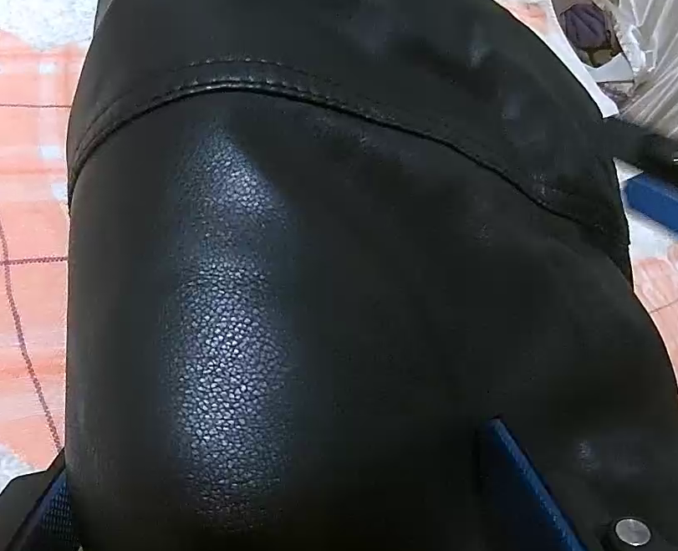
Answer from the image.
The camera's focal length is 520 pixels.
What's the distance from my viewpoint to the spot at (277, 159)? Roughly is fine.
I'd say 10 cm.

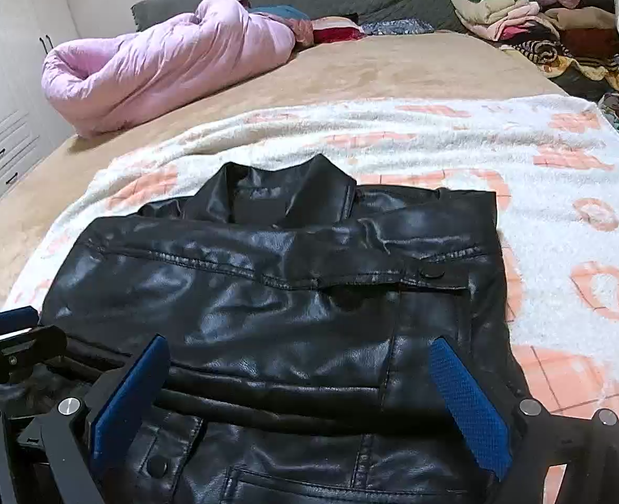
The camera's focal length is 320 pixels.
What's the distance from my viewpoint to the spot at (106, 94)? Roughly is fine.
I'd say 76 cm.

